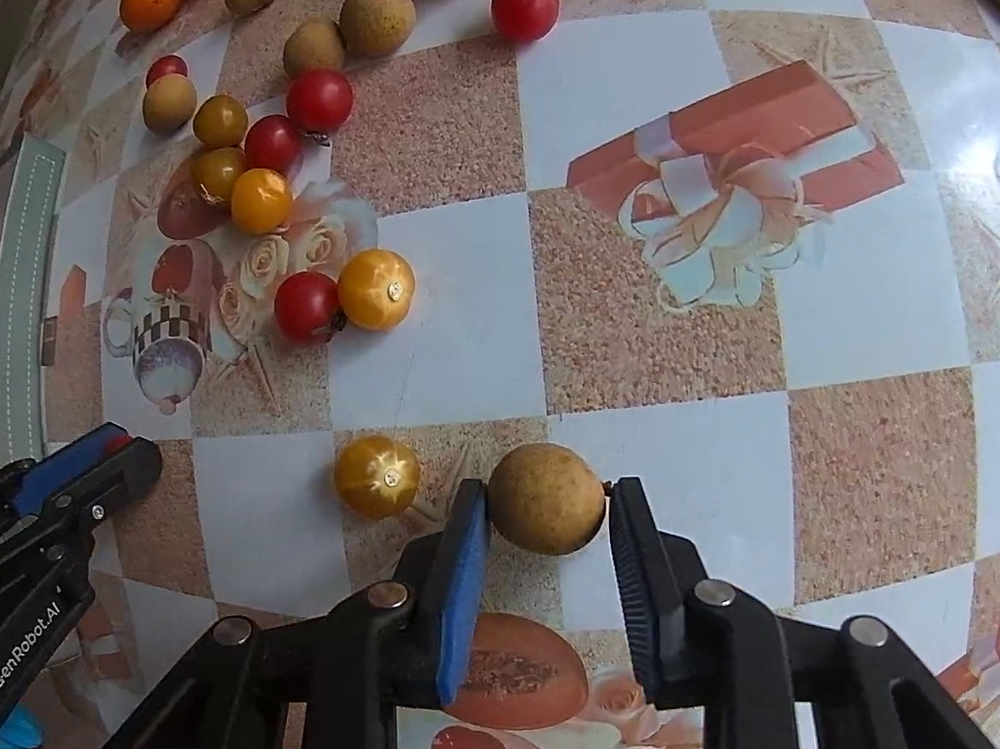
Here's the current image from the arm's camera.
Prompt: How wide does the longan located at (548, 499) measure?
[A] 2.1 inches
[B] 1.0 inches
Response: B

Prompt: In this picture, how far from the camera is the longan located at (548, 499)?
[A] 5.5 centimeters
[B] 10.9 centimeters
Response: B

